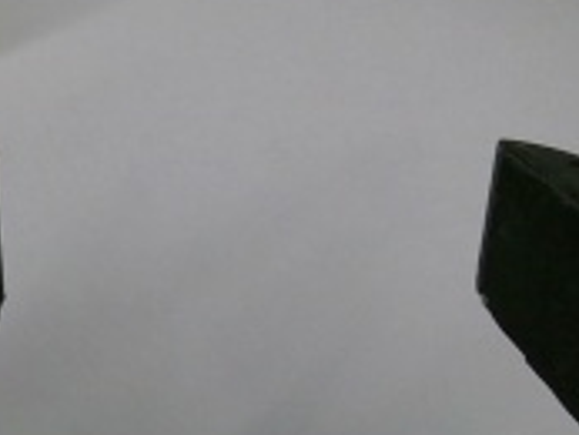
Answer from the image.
Q: Check whether the distance from the camera to the spot at (28, 269) exceeds 3 in.
1) Yes
2) No
A: 1
Q: Find the real distance, not the image one, between the spot at (333, 185) and the spot at (570, 158).
1) 1.6 in
2) 4.6 in
3) 2.7 in
A: 2
Q: Tell me the distance between the spot at (28, 269) and the spot at (276, 132).
1) 2.3 in
2) 3.4 in
A: 2
Q: Determine whether the spot at (28, 242) or the spot at (276, 132) is closer to the camera.
1) the spot at (276, 132)
2) the spot at (28, 242)
A: 2
Q: Distance from camera to the spot at (493, 266): does it exceed 2 in?
1) Yes
2) No
A: 1
Q: What's the camera depth reading for the spot at (276, 259)?
1) 4.9 in
2) 7.8 in
A: 2
